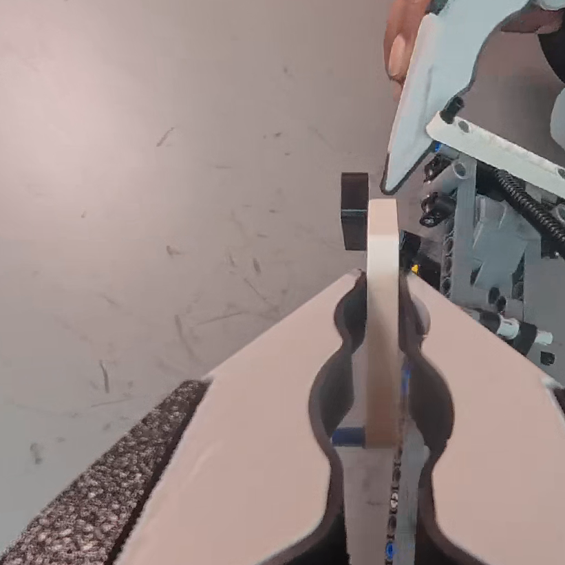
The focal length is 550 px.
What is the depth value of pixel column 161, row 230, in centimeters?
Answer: 26.7 centimeters.
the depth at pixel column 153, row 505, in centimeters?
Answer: 7.6 centimeters.
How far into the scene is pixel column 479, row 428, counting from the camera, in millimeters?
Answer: 81 millimeters.
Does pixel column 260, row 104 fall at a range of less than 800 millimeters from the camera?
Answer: Yep.
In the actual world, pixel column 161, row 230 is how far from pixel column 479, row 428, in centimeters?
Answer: 20.7 centimeters.
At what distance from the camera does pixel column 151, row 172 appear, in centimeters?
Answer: 28.3 centimeters.
